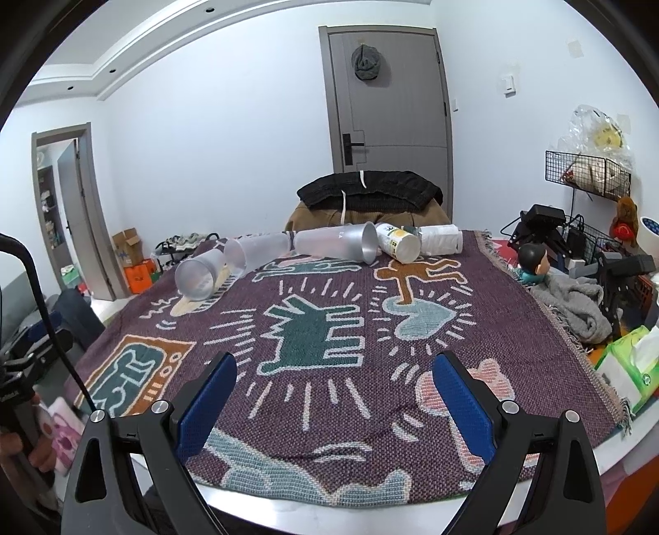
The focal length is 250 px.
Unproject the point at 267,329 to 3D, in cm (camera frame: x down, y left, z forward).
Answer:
(6.8, 9.6, 35.6)

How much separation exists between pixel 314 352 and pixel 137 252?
2.713m

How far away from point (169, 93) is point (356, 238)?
2.316 meters

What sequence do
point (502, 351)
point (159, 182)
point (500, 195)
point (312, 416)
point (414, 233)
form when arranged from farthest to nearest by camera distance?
point (159, 182) → point (500, 195) → point (414, 233) → point (502, 351) → point (312, 416)

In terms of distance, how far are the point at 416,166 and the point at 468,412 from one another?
6.139 ft

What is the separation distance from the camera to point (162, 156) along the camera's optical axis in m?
1.670

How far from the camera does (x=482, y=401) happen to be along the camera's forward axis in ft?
0.229

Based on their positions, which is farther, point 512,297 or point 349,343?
point 512,297

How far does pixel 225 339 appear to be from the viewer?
1.119 ft

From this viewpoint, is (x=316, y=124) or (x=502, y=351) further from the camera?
(x=316, y=124)

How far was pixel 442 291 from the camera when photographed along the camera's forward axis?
399 mm

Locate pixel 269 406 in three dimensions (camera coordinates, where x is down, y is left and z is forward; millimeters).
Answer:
(129, 67, 235)

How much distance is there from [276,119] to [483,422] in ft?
6.511

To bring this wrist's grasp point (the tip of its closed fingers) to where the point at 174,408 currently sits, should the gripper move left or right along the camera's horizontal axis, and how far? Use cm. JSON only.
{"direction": "left", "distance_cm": 5.5}

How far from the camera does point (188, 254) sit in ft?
6.165

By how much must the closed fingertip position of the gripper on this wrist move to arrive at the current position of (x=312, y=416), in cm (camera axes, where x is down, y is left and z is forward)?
(9.5, 2.2, 9.4)

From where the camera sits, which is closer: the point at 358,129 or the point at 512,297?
the point at 512,297

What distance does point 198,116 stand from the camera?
59.54 inches

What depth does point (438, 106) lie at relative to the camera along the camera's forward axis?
4.547 feet

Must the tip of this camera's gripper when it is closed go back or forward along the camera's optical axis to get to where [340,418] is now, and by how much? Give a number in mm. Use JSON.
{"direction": "forward", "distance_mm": 90}

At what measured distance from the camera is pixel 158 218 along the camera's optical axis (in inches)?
77.01

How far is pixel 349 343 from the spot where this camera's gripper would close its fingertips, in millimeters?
190

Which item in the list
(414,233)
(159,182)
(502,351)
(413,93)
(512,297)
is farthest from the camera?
(159,182)

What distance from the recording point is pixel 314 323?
0.359 meters

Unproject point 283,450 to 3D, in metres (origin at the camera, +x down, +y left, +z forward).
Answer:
(0.151, 0.045, 0.189)

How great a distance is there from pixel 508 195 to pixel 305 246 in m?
1.019

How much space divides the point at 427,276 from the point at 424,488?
37.0 cm
